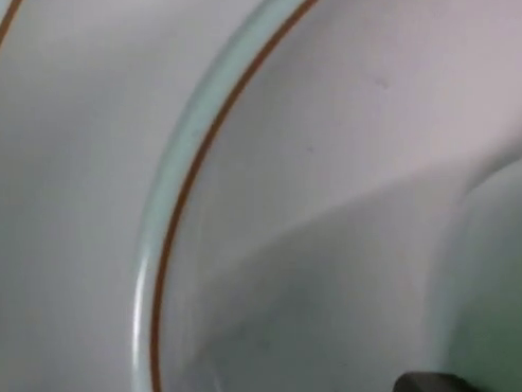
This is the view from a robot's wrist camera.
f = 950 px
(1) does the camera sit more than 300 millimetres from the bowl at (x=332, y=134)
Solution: no
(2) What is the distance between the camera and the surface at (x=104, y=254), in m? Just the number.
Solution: 0.16
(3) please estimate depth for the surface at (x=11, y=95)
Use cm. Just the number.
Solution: 14
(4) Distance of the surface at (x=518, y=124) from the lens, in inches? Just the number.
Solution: 7
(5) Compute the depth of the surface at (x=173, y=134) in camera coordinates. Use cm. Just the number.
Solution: 16
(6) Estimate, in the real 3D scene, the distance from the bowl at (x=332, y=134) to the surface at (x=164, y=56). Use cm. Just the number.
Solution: 3
